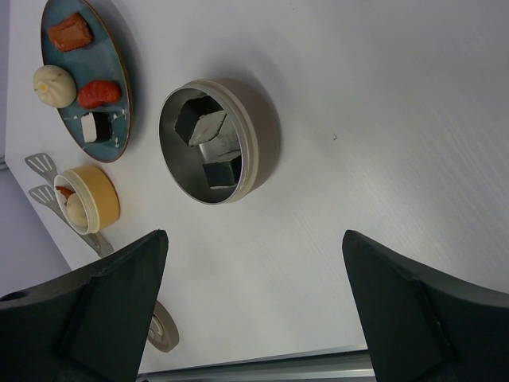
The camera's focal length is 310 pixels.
### You're trying to reach the red-orange sausage at (98, 93). Move left or right?
Easy: left.

### How deep is the red-orange sausage at (98, 93) relative to the fingertips, in the gripper's pointing direction? (in cm)
Still 26.9cm.

